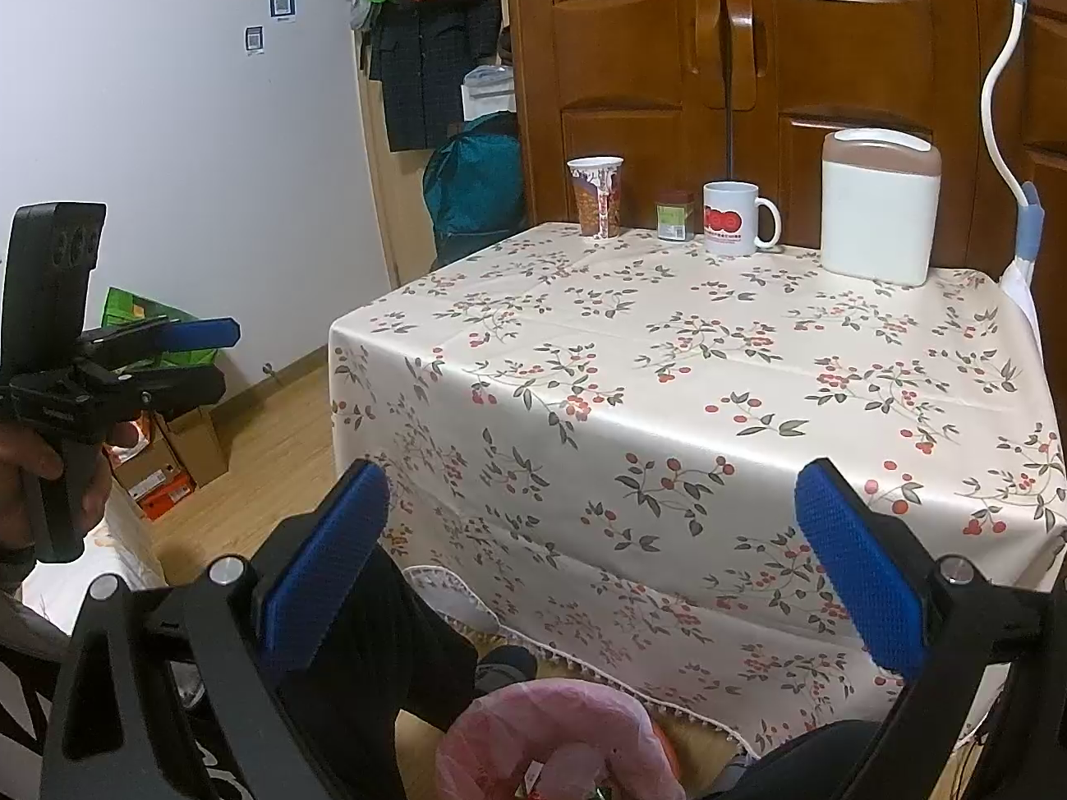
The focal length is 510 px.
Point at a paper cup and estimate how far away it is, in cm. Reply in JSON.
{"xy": [595, 177], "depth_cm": 76.5}
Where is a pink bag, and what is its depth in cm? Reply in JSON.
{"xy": [518, 725], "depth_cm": 57.1}
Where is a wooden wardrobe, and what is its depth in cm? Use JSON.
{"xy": [701, 20], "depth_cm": 65.9}
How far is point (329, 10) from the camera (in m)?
1.678
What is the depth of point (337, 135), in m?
1.925
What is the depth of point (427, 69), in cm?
159.5
